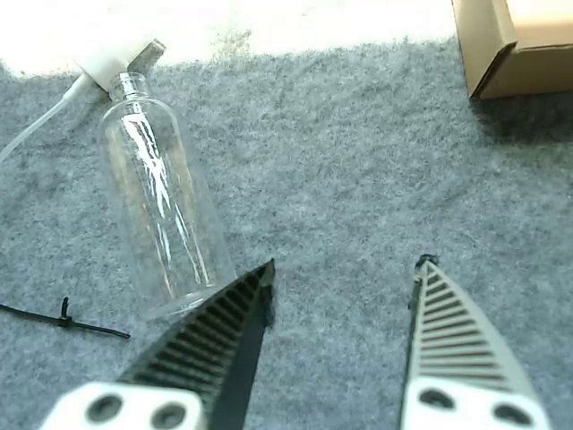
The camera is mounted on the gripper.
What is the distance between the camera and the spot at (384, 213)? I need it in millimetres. 185 millimetres.
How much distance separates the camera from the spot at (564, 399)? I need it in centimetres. 16.1 centimetres.
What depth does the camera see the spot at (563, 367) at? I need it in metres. 0.163 metres.
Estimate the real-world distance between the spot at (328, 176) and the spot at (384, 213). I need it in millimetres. 32 millimetres.
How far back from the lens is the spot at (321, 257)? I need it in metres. 0.185 metres.
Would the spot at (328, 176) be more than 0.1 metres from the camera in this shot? Yes.
